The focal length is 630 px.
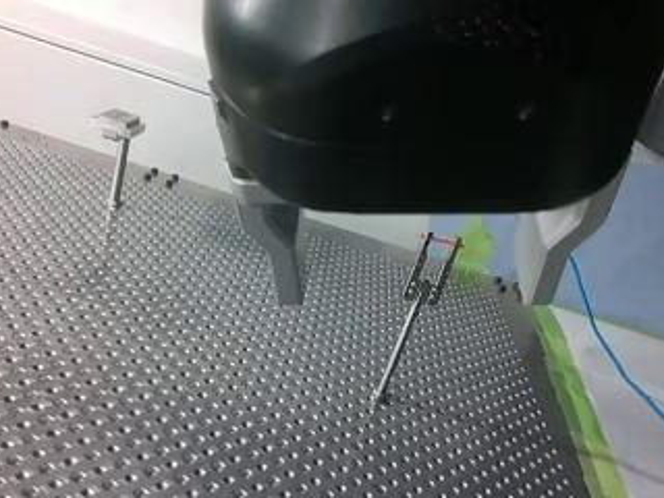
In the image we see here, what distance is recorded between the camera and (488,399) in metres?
0.627

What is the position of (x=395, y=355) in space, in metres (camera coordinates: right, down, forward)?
(0.056, 0.095, 0.557)

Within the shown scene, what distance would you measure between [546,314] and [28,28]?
1.150 metres

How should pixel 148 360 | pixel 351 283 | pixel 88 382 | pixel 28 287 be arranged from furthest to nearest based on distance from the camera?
pixel 351 283 → pixel 28 287 → pixel 148 360 → pixel 88 382

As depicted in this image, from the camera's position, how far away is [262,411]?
0.507 m

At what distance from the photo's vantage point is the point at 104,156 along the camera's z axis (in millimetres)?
914

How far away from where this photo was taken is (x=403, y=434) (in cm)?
53.4

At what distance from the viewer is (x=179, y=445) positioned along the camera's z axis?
0.452 m

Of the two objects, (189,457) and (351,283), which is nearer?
(189,457)

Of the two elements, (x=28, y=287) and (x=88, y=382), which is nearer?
(x=88, y=382)

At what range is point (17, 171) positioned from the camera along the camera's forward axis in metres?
0.781

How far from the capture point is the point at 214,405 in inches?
19.70

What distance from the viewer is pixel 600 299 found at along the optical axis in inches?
42.84

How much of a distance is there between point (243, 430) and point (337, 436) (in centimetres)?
7.7

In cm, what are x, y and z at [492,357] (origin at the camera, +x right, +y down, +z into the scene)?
(18.4, 12.5, 71.0)

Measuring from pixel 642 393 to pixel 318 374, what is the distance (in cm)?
42.5

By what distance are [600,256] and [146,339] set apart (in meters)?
0.900

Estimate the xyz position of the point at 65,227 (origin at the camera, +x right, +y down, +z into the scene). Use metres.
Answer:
(-0.283, -0.023, 0.691)

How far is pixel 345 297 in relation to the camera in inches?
29.06

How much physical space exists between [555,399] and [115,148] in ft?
3.512

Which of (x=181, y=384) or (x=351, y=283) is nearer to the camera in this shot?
(x=181, y=384)

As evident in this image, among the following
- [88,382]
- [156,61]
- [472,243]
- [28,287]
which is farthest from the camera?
[156,61]

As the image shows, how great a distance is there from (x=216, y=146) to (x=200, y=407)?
0.954 m
